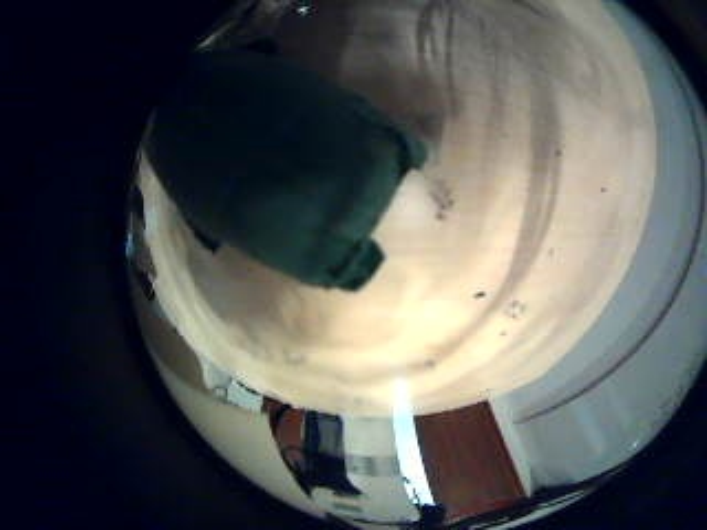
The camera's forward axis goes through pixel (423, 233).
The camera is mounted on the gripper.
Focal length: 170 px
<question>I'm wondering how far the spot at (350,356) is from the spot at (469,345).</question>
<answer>2.4 inches</answer>
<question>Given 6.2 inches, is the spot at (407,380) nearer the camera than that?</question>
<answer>yes</answer>
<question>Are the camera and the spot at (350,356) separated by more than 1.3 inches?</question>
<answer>yes</answer>
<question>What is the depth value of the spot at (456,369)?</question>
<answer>3.5 inches</answer>
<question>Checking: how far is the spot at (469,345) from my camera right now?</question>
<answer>3.0 inches</answer>
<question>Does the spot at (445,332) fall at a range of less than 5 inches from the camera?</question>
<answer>yes</answer>
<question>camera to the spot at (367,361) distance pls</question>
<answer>2.7 inches</answer>
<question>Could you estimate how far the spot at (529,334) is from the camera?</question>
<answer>3.5 inches</answer>
